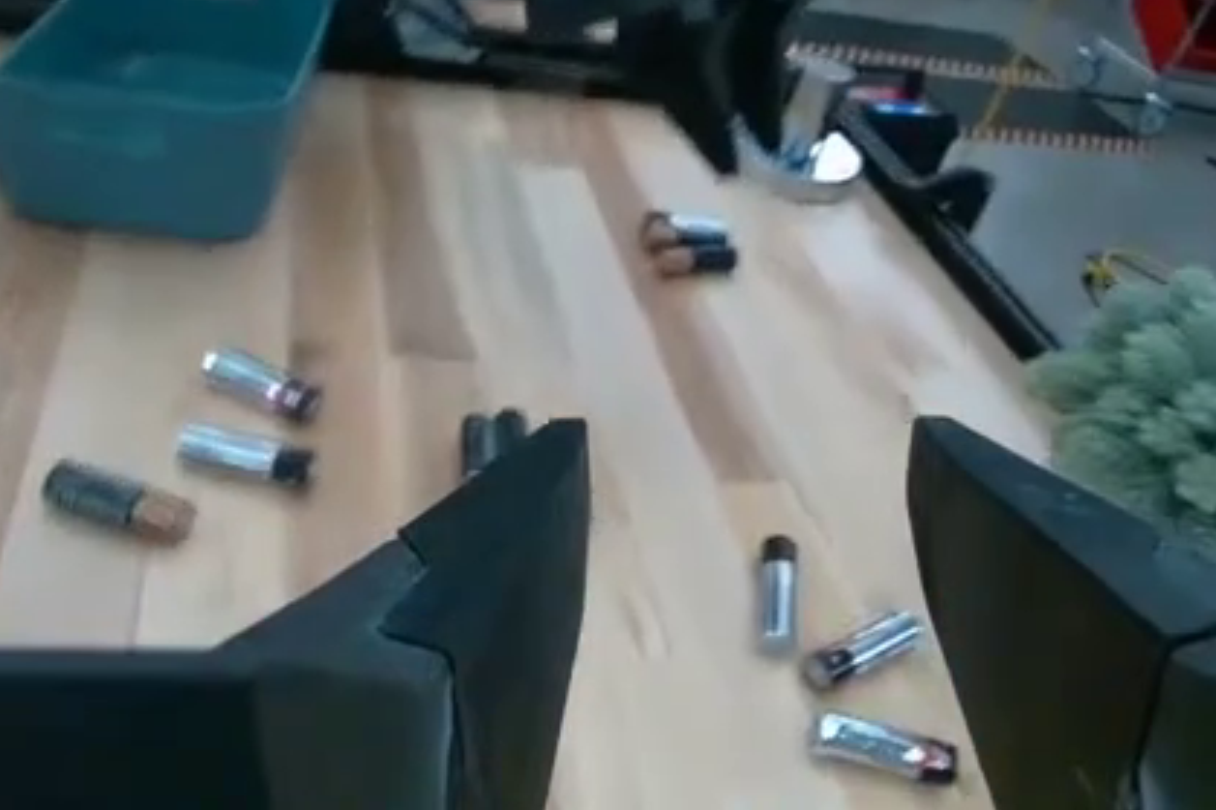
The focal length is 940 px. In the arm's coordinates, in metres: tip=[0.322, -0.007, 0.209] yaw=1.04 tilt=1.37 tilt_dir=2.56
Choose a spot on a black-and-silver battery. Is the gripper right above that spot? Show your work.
Black-and-silver battery: at (857, 741)
Going straight down, the gripper lands: below the picture
Offset right in the picture ~ 0.105 m
Offset up in the picture ~ 0.104 m
Picture right, in the arm's axes = (cos(yaw), sin(yaw)) = (cos(1.04), sin(1.04)) = (0.506, 0.862)
Picture up, in the arm's axes = (-sin(yaw), cos(yaw)) = (-0.862, 0.506)
Move = offset right * picture right + offset up * picture up = 0.105 * (0.506, 0.862) + 0.104 * (-0.862, 0.506) = (-0.037, 0.143) m
Goal = tip + move = (0.322, -0.007) + (-0.037, 0.143) = (0.285, 0.136) m
Distance to move = sqrt((-0.037)**2 + 0.143**2) = 0.148 m
Lined up (within 0.02 m)? 0.148 >= 0.02, so no
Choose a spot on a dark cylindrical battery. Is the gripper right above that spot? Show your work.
Dark cylindrical battery: at (103, 497)
Going straight down, the gripper lands: below the picture
Offset right in the picture ~ -0.159 m
Offset up in the picture ~ 0.149 m
Picture right, in the arm's axes = (cos(yaw), sin(yaw)) = (cos(1.04), sin(1.04)) = (0.506, 0.862)
Picture up, in the arm's axes = (-sin(yaw), cos(yaw)) = (-0.862, 0.506)
Move = offset right * picture right + offset up * picture up = -0.159 * (0.506, 0.862) + 0.149 * (-0.862, 0.506) = (-0.209, -0.062) m
Goal = tip + move = (0.322, -0.007) + (-0.209, -0.062) = (0.113, -0.069) m
Distance to move = sqrt((-0.209)**2 + (-0.062)**2) = 0.218 m
Lined up (within 0.02 m)? 0.218 >= 0.02, so no
